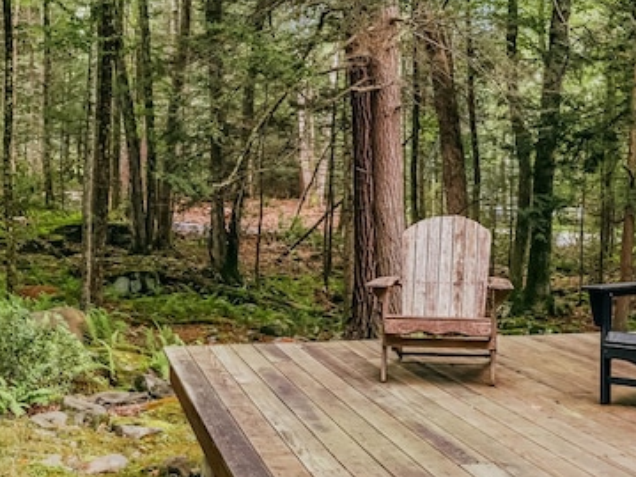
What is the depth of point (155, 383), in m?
6.61
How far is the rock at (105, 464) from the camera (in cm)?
471.5
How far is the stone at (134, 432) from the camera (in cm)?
536.3
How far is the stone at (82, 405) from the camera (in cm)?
593.0
